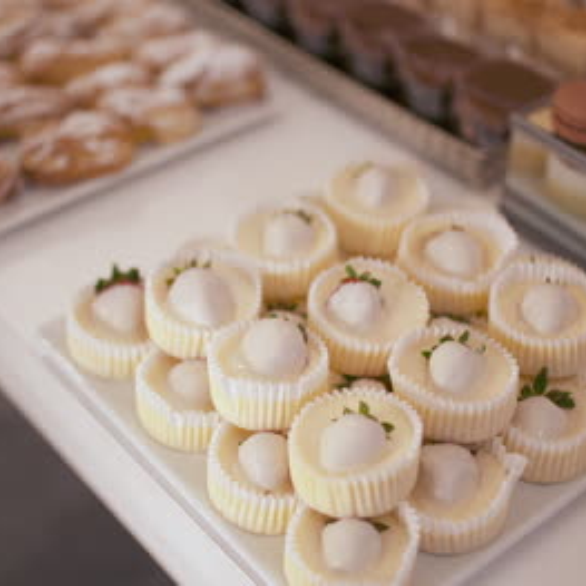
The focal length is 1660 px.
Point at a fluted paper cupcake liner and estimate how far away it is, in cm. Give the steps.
Position in the image: (364, 482)
Opposite edges: (295, 486), (422, 437)
Size in pixels = √((422 − 295)² + (486 − 437)²) = 136 px
Physical size ≈ 6.5 cm
Depth = focal length × physical size ÷ size in pixels = 1660 × 6.5 ÷ 136 = 79.3 cm
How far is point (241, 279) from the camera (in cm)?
92.1
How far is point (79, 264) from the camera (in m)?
1.048
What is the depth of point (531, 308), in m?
0.885
